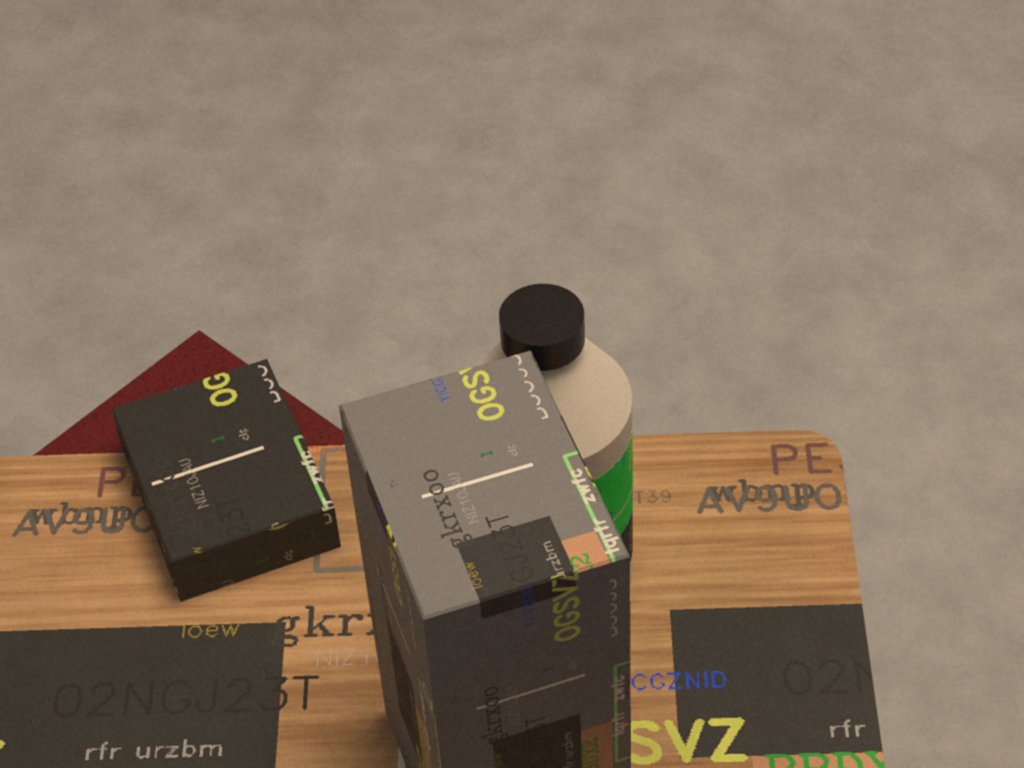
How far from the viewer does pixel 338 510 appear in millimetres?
912

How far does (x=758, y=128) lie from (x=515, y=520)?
1.491m

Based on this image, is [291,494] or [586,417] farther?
[291,494]

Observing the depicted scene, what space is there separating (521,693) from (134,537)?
261 millimetres

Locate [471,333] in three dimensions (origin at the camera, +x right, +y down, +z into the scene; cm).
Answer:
(-3.6, -4.4, 196.1)

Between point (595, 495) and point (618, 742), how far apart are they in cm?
10.4

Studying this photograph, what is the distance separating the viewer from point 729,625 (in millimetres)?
865

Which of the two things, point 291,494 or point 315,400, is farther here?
point 315,400

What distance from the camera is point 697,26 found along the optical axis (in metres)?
2.227

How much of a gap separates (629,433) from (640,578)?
93 mm

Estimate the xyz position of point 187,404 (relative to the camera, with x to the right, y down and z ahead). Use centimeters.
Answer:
(-13.4, 0.8, 91.7)

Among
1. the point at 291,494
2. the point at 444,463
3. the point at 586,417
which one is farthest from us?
the point at 291,494

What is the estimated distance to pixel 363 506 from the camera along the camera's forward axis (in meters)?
0.725

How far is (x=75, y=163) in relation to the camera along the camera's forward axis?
2.131 m

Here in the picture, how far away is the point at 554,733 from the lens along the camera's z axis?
0.724 meters

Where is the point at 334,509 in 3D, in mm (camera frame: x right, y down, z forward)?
(-70, 50, 880)

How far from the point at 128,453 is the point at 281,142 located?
1265 millimetres

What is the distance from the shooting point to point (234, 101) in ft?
7.155

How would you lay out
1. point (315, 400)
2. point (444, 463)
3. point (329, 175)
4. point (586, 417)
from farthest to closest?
point (329, 175) > point (315, 400) > point (586, 417) > point (444, 463)

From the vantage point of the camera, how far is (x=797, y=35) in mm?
2211

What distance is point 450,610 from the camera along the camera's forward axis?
0.657 m

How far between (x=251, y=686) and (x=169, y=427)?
119mm

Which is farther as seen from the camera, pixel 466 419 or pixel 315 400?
pixel 315 400
